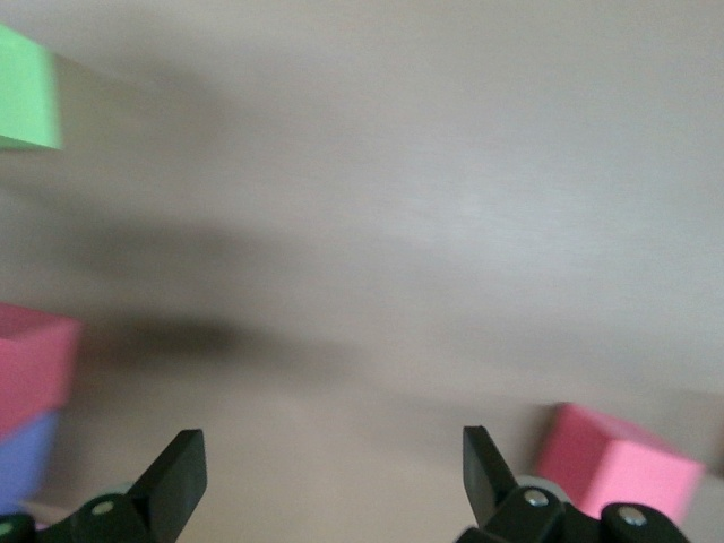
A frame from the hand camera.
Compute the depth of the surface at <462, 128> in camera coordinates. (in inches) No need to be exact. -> The surface at <462, 128> lies at roughly 12 inches from the camera.
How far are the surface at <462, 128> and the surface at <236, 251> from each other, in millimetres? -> The surface at <236, 251> lies at a distance from the surface at <462, 128> of about 174 millimetres.
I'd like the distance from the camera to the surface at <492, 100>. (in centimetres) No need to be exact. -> From the lens, the surface at <492, 100> is about 30 centimetres away.
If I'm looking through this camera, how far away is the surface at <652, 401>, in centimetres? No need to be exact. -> The surface at <652, 401> appears at a camera distance of 33 centimetres.
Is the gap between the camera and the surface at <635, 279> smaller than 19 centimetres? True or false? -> false
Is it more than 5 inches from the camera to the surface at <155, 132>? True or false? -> true
